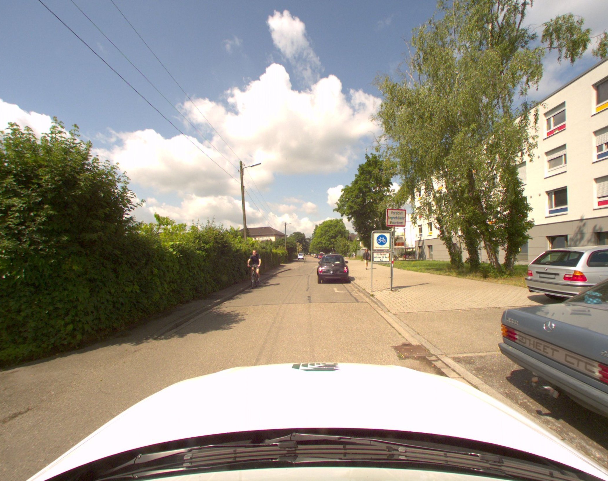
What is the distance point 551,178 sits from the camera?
1984 centimetres

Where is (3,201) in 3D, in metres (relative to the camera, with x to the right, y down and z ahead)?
(-4.42, -0.55, 4.32)

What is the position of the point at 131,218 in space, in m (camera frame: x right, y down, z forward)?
(-3.71, -0.45, 6.24)

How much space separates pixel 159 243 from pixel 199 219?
421 centimetres

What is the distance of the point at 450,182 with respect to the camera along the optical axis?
10.8 m

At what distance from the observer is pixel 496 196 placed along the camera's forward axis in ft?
33.9

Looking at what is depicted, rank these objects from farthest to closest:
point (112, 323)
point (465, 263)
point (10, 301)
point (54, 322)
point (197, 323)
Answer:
1. point (465, 263)
2. point (197, 323)
3. point (112, 323)
4. point (54, 322)
5. point (10, 301)

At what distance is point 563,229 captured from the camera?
61.8 ft

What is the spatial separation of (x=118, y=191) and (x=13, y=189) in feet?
4.84

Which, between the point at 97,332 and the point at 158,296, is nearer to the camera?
the point at 97,332

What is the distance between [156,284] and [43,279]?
2954 mm

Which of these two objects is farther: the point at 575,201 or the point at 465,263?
the point at 575,201

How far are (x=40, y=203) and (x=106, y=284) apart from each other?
184cm

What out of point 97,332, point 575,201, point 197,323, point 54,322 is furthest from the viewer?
point 575,201

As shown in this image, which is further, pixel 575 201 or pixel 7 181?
pixel 575 201

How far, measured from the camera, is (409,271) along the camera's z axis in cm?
1809

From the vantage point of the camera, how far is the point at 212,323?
6.43 metres

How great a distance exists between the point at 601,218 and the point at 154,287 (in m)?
23.4

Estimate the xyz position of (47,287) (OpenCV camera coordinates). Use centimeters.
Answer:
(-411, 75, 462)

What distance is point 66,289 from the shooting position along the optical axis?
4.82 metres

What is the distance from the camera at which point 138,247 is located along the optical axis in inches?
267

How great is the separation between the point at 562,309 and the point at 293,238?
218 feet

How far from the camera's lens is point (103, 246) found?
5.54m
